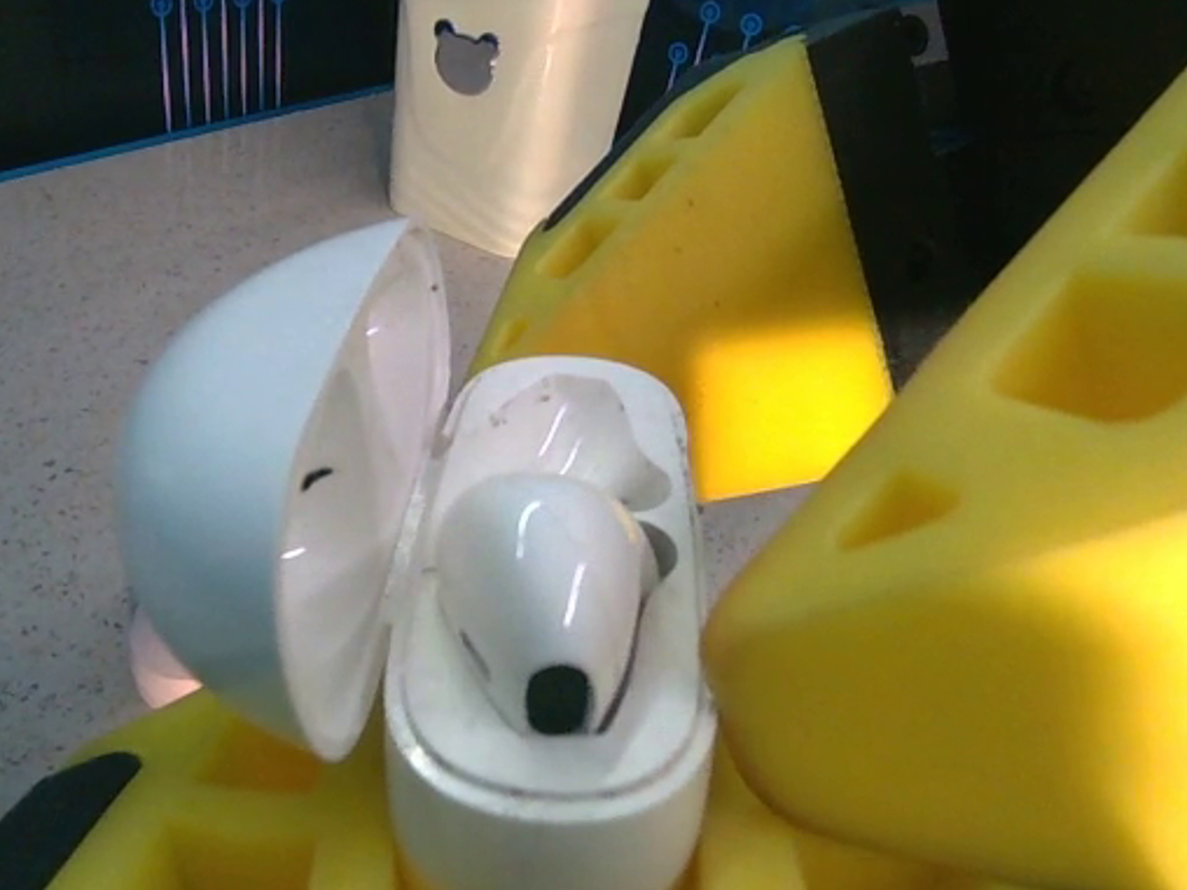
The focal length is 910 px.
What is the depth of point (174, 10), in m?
0.66
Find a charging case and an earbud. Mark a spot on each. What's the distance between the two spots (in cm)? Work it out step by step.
Charging case: pixel (295, 468), depth ~ 5.0 cm
Earbud: pixel (545, 561), depth ~ 5.2 cm
Difference in the image plane ~ 1.5 cm
Depth difference = 5.2 - 5.0 = 0.2 cm
Total distance = sqrt(difference in the image plane**2 + depth difference**2) = sqrt(1.5**2 + 0.2**2) = 1.5 cm
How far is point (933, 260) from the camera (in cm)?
11.8
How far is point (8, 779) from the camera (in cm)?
25.8
